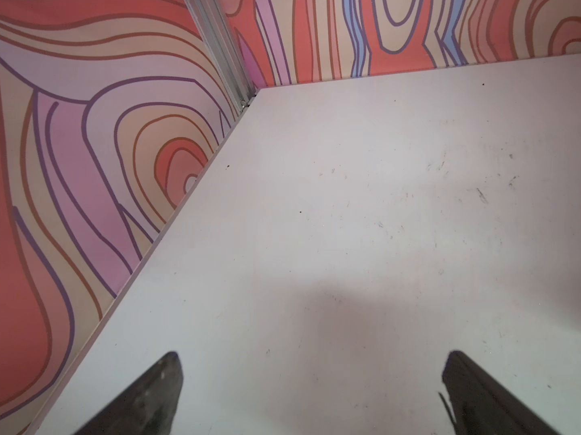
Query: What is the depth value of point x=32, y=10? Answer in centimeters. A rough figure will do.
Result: 26 cm.
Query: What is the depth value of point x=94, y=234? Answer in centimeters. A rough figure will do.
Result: 32 cm.
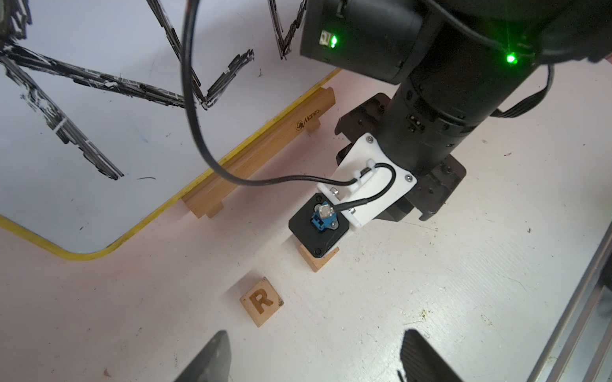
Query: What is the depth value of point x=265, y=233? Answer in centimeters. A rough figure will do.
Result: 30 cm.
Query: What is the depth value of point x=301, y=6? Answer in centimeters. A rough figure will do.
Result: 25 cm.
